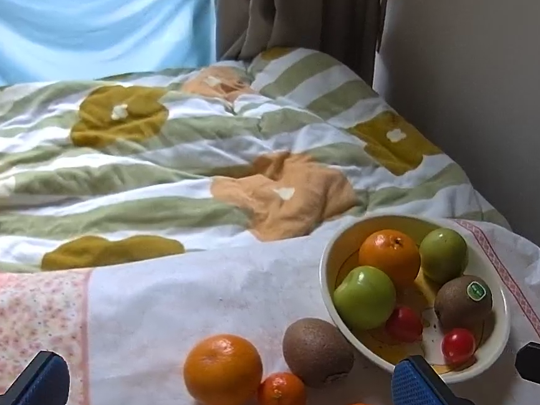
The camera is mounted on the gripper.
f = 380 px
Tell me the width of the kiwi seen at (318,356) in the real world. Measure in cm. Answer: Roughly 4.8 cm.
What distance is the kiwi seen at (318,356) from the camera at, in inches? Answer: Roughly 10.7 in.
